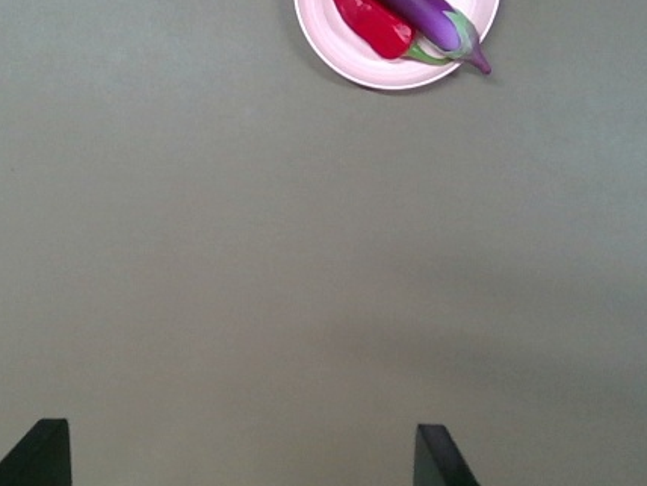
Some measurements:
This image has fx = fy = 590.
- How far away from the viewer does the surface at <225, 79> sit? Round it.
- 60 cm
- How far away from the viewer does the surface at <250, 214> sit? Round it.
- 62 cm
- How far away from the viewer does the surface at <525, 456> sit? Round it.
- 67 cm
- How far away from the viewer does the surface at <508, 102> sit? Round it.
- 61 cm
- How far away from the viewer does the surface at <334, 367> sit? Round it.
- 65 cm
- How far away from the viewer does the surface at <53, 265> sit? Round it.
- 63 cm
